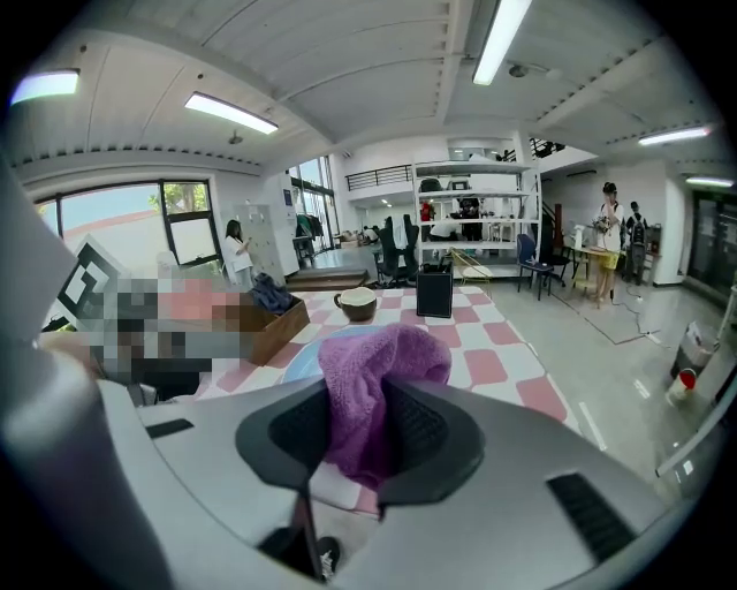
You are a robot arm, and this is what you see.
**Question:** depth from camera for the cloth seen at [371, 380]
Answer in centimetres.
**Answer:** around 9.0 centimetres

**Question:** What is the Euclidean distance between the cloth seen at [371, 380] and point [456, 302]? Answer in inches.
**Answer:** around 18.6 inches

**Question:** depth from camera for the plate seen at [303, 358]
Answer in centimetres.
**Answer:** around 31.2 centimetres

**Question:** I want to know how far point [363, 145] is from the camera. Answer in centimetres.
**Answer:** around 261.3 centimetres

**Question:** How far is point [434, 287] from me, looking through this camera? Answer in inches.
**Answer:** around 15.6 inches

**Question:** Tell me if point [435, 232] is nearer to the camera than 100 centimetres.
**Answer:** no

